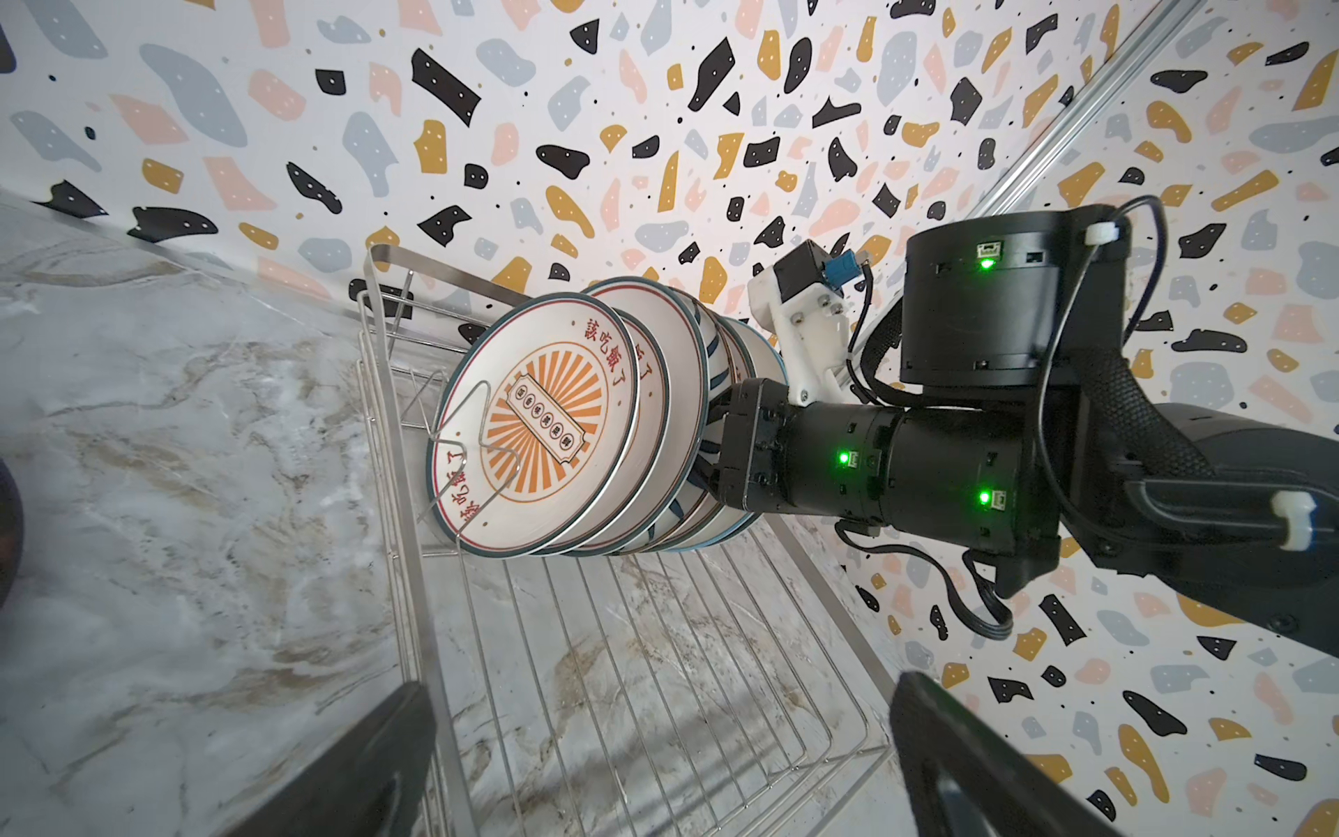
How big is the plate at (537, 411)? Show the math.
True span ≈ 18.0 cm
Edge pixels: (467, 549), (599, 301)
Apparent span = sqrt((599 - 467)^2 + (549 - 301)^2) = 281 px
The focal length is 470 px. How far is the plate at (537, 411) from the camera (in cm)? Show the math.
Distance = focal length * true span / apparent span = 470 * 18.0 / 281 = 30.1 cm
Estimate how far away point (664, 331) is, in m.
0.329
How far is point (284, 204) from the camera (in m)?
0.392
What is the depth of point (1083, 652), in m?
0.547
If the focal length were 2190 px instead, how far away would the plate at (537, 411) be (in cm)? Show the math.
Distance = focal length * true span / apparent span = 2190 * 18.0 / 281 = 140.3 cm
